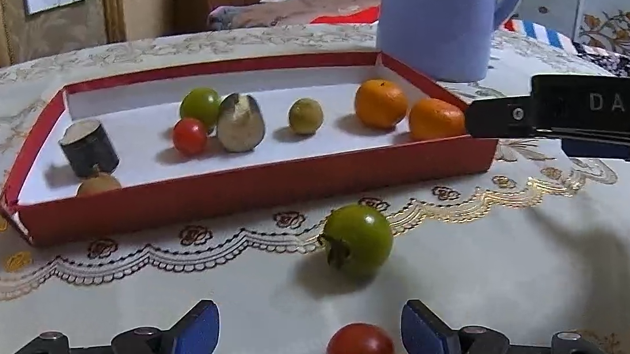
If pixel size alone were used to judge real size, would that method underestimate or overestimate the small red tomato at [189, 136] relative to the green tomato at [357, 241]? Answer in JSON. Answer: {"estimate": "underestimate"}
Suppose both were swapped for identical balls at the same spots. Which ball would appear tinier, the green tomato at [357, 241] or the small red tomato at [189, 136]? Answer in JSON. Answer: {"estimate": "the small red tomato"}
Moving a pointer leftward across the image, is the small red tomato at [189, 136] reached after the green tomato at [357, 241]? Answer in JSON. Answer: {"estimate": "yes"}
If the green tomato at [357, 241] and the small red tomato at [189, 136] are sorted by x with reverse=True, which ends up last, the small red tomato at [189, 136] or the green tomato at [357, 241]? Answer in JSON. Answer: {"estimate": "the small red tomato"}
